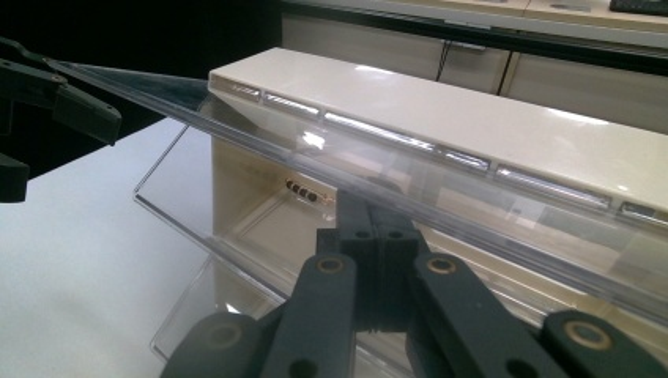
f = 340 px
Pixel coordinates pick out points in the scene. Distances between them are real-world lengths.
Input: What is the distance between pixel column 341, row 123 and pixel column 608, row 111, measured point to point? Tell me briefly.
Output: They're about 148.2 cm apart.
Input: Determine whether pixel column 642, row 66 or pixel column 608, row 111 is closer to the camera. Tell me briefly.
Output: Pixel column 642, row 66 is closest.
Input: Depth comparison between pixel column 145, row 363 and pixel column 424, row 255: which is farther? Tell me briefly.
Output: Looks like pixel column 145, row 363.
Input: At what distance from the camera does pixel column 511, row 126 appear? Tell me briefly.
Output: I'd estimate 16.3 cm.
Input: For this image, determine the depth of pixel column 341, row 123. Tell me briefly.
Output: The depth is 17.9 cm.
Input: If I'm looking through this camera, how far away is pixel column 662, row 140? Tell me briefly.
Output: It's roughly 15.3 cm from the lens.
